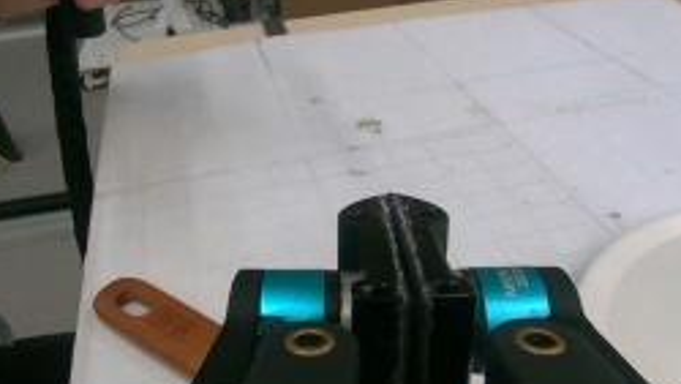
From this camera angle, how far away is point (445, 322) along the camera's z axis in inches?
2.76

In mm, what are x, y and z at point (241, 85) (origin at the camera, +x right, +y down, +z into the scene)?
(-74, -79, 445)

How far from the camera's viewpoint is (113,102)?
0.432 m

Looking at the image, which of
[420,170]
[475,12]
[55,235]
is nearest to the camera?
[420,170]

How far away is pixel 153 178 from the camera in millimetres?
343

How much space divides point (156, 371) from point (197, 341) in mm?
21

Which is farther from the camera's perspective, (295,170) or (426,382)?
(295,170)

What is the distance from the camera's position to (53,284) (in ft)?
3.960

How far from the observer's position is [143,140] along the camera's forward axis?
1.248 feet

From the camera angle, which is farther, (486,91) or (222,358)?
(486,91)

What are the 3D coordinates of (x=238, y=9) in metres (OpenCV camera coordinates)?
(-0.374, -0.663, 2.188)

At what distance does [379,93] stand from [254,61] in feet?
0.394

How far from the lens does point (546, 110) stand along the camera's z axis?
393 millimetres

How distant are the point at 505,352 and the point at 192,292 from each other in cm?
21.9

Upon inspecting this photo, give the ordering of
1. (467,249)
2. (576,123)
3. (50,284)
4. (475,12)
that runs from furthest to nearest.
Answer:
(50,284)
(475,12)
(576,123)
(467,249)

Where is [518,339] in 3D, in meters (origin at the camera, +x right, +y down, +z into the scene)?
(0.019, 0.016, 0.064)

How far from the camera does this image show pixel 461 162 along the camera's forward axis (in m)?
0.345

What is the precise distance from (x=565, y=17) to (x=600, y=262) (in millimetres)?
348

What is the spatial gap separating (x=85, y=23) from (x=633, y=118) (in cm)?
32.7

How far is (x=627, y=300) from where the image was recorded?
23.4 cm

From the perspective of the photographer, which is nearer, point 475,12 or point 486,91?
point 486,91

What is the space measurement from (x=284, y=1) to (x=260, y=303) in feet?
6.221

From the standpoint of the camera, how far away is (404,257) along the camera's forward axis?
0.080m
